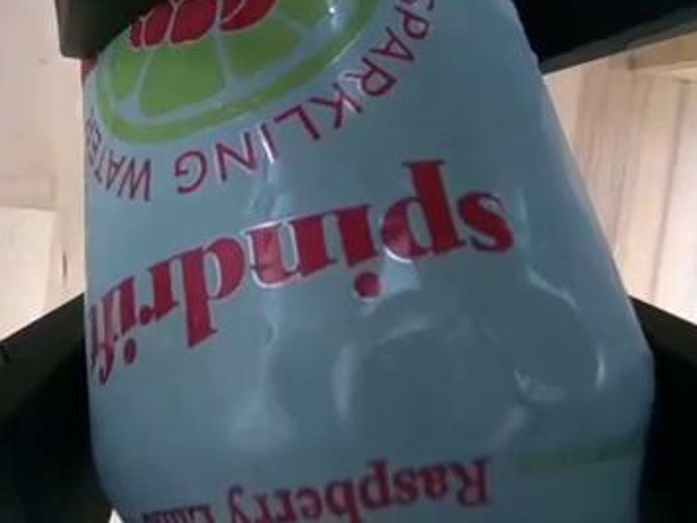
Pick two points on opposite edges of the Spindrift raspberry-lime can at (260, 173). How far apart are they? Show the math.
Real span ~ 5.9 cm
Opposite edges: (89, 173), (576, 173)
Span in the image = 576 - 89 = 487 px
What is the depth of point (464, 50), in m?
0.072
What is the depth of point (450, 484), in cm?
5.8
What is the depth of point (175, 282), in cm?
6.8
